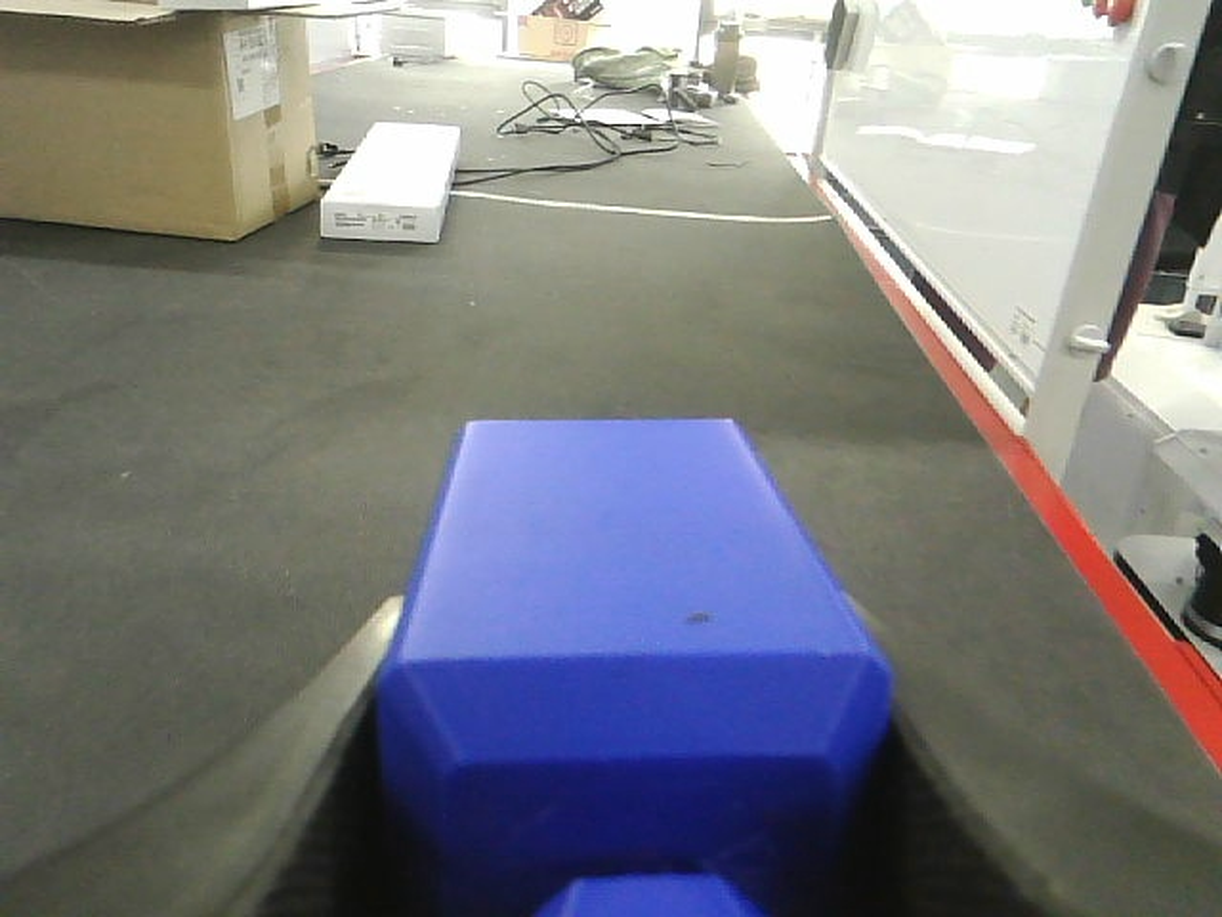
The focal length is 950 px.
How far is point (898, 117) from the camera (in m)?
1.279
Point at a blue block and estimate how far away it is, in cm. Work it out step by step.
Location: (634, 679)
Opposite edges: (383, 672), (883, 658)
Size in the image = √((883 − 383)² + (672 − 658)²) = 500 px
Actual size ≈ 4.5 cm
Distance = focal length × actual size / size in the image = 950 × 4.5 / 500 = 8.6 cm
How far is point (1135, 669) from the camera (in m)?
0.507
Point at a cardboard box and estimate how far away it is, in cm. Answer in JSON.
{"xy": [149, 119], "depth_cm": 103.0}
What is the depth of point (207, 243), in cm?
108.3
